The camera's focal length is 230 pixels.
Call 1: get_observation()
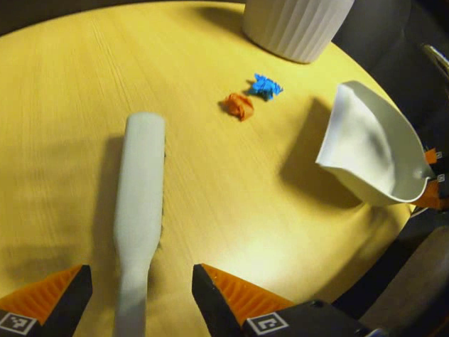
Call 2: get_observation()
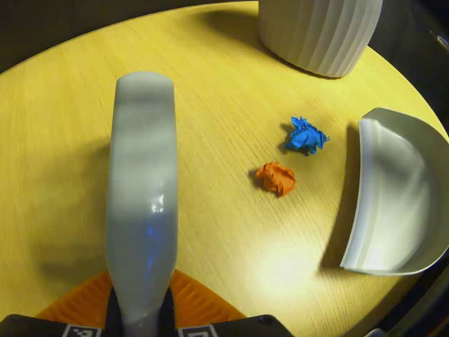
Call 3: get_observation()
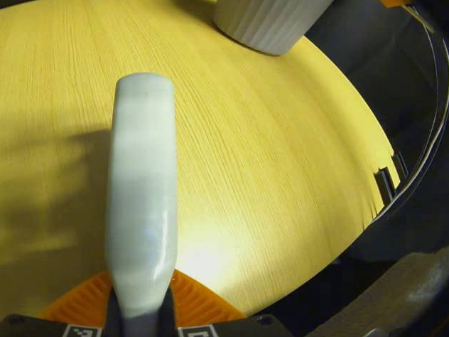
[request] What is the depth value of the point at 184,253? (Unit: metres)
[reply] About 0.178 m
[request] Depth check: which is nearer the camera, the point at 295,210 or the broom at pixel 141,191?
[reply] The broom at pixel 141,191
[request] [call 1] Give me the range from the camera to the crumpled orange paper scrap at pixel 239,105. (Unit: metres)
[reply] About 0.243 m
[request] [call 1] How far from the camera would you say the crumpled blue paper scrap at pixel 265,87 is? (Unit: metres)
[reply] About 0.270 m
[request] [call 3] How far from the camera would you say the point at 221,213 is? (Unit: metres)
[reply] About 0.206 m
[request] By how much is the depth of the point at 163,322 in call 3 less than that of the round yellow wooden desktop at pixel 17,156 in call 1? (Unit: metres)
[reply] 0.078 m
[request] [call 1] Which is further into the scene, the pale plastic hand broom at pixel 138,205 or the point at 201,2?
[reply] The point at 201,2
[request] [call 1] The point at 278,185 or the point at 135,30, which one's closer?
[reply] The point at 278,185
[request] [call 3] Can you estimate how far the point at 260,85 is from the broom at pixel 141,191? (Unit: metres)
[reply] About 0.274 m
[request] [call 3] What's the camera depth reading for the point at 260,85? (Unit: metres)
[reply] About 0.304 m
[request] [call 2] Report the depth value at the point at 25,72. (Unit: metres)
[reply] About 0.214 m
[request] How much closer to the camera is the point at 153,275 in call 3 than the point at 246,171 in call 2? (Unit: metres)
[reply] 0.116 m
